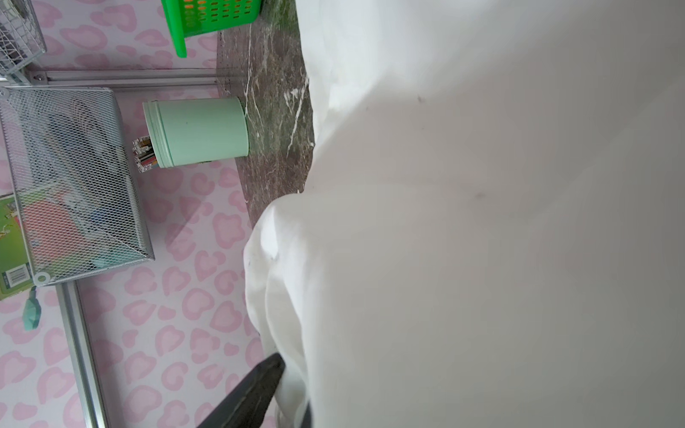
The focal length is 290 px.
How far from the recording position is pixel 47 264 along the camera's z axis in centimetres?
52.2

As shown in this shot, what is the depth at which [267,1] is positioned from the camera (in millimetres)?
312

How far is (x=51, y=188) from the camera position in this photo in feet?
1.754

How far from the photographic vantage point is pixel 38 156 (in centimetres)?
53.0

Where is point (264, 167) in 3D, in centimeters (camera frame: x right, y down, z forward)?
(-12.9, -7.1, 47.4)

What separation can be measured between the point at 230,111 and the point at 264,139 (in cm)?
13.1

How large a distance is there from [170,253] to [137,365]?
0.803ft

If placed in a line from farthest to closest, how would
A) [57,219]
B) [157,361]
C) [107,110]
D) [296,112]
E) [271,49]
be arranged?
[157,361]
[107,110]
[57,219]
[271,49]
[296,112]

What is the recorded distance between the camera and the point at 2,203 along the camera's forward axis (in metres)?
0.508

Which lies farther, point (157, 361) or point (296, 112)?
point (157, 361)

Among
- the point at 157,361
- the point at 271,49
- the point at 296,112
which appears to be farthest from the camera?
the point at 157,361

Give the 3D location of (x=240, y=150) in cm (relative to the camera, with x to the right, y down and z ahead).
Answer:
(-19.9, -11.4, 55.5)

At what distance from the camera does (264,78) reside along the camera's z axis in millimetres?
380

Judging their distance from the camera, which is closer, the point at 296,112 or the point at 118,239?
the point at 296,112

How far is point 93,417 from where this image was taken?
56.9 cm

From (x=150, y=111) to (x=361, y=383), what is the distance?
1.805 feet

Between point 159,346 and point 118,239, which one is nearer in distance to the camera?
point 118,239

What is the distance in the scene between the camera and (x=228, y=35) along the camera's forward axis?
505mm

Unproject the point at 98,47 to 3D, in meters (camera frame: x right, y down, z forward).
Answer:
(-0.517, -0.329, 0.600)

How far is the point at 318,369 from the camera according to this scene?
2.62 inches

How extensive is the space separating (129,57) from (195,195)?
0.316 m

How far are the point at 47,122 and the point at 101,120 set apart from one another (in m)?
0.085

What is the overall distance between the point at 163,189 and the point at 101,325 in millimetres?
315
